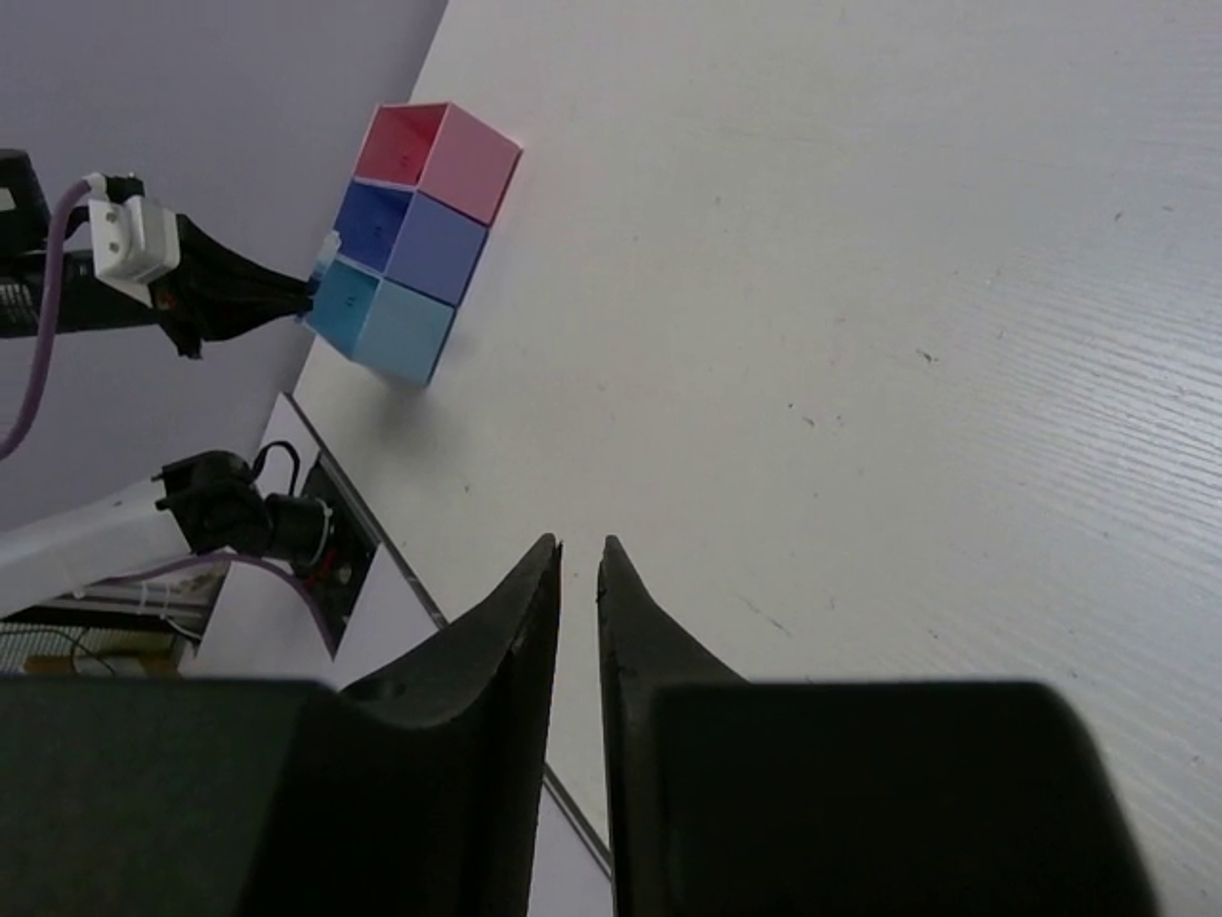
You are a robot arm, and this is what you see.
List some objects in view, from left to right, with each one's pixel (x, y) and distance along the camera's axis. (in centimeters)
1. light blue box: [384, 325], 62.2 cm
2. pink box: [440, 151], 59.5 cm

